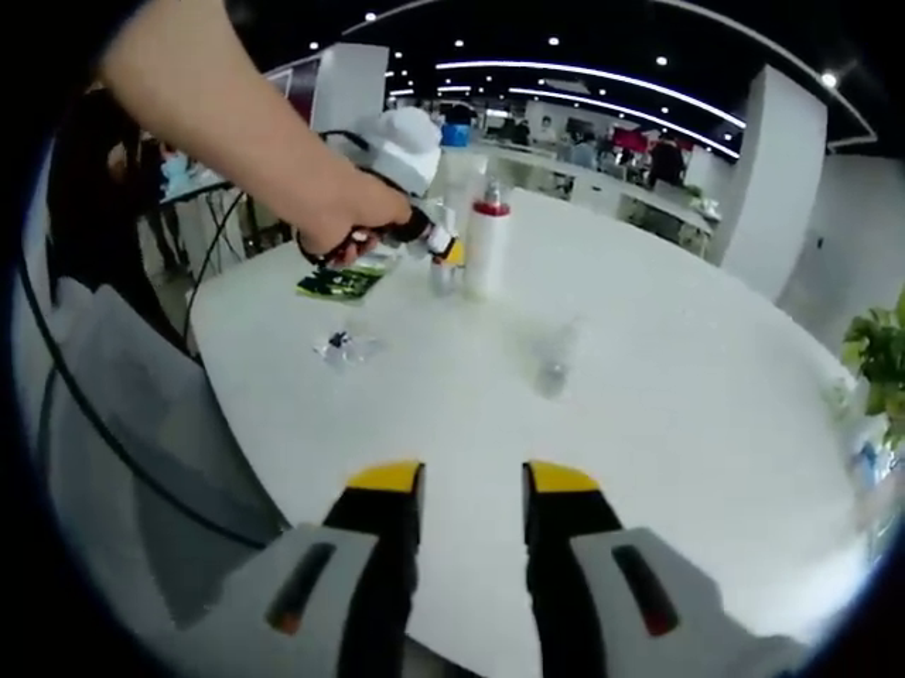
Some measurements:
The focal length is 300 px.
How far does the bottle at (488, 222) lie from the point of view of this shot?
The camera is 0.329 m from the bottle at (488, 222).
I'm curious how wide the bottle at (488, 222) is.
Around 0.050 m across.
